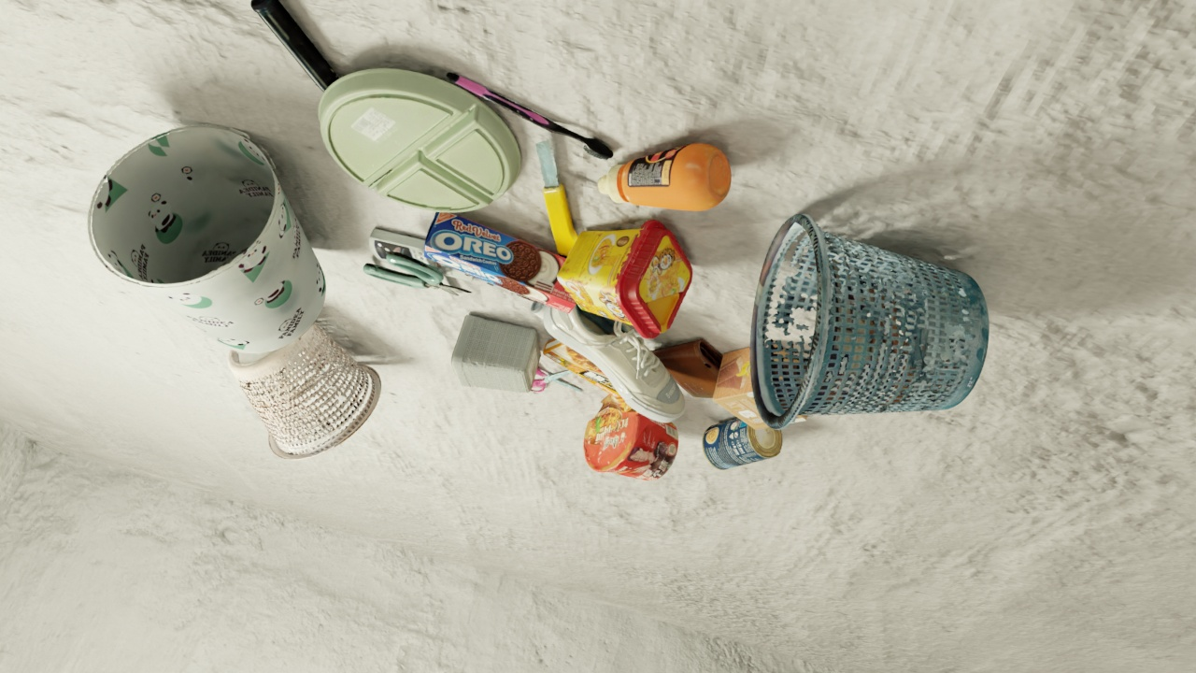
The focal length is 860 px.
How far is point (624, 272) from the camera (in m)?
0.96
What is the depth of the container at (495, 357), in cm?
131.9
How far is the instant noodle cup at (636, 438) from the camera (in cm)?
141.4
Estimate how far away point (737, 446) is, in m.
1.32
